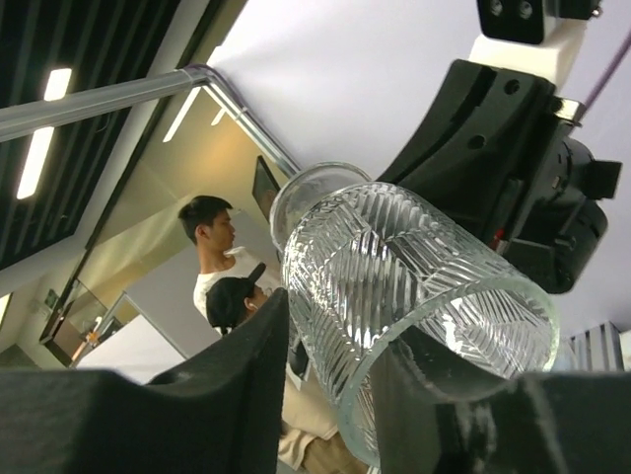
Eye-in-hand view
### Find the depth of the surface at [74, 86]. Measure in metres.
2.443 metres

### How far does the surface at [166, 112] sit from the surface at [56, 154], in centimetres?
78.8 centimetres

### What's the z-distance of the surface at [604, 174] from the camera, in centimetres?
29.6 centimetres

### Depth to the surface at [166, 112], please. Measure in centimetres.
315.4 centimetres

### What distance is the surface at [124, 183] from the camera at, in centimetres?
369.4 centimetres

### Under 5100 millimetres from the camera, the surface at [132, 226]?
yes

